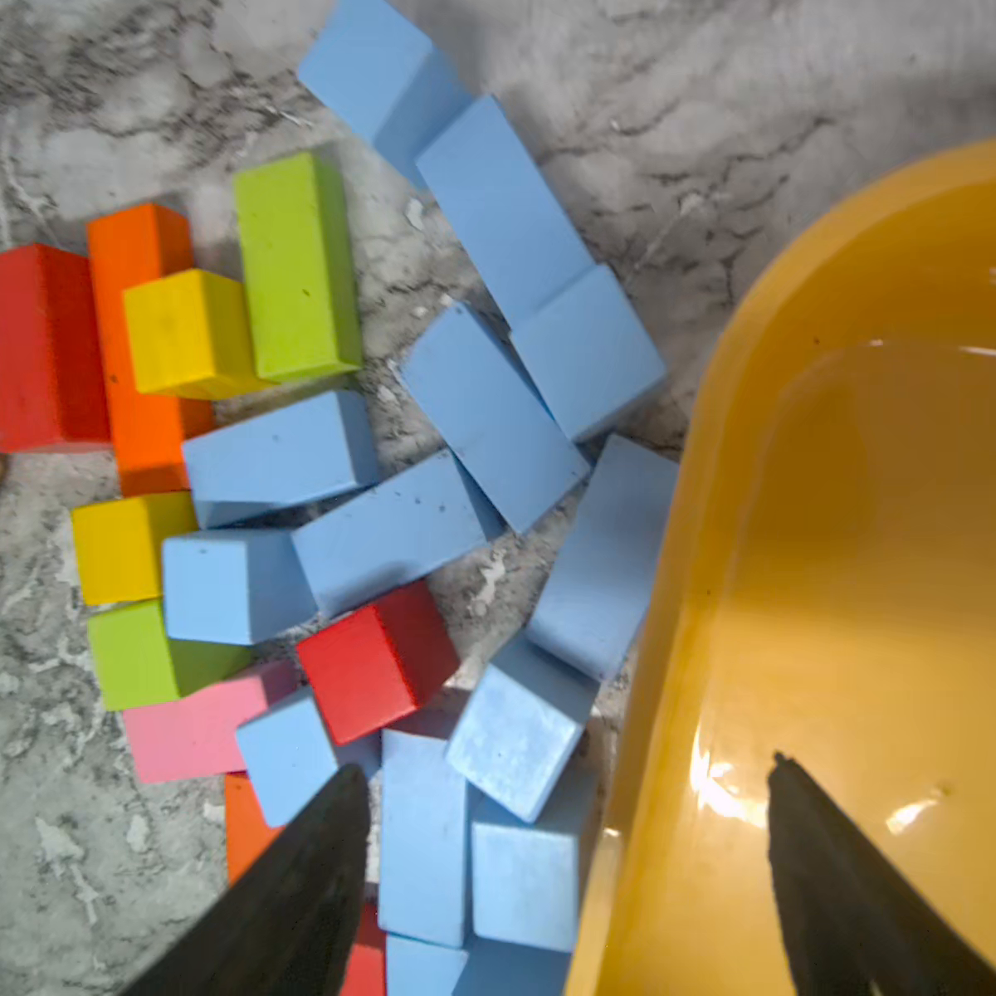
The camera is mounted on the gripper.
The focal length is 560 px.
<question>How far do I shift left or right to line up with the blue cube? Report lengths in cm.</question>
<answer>left by 1.5 centimetres</answer>
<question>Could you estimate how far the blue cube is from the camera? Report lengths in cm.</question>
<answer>approx. 14.8 centimetres</answer>
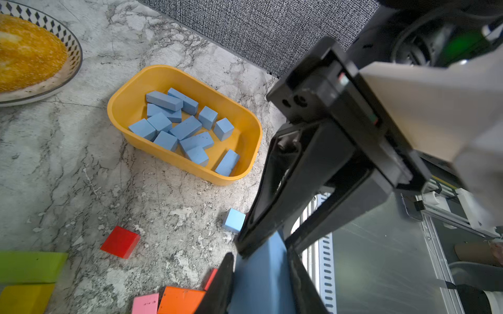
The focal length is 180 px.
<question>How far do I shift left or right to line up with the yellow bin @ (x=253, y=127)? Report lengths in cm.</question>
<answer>left by 0.6 centimetres</answer>
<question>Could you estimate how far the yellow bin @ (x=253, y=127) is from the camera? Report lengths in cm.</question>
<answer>approx. 37.5 centimetres</answer>
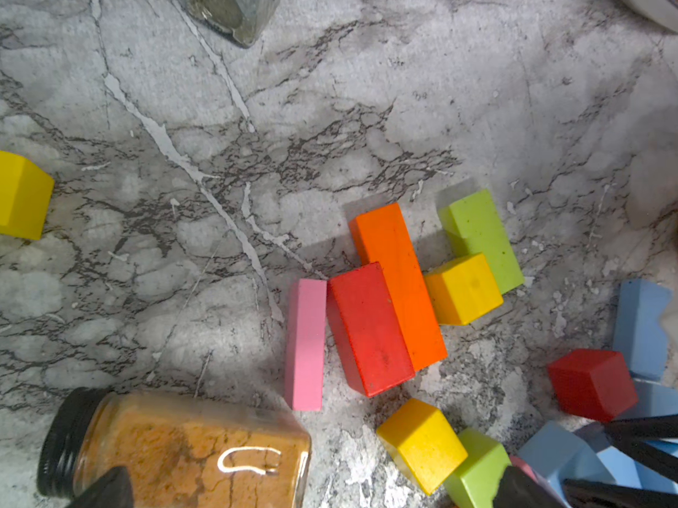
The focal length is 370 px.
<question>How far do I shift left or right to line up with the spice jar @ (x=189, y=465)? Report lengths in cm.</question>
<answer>left by 4.7 centimetres</answer>
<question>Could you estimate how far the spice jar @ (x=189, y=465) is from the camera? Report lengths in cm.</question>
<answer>approx. 15.0 centimetres</answer>
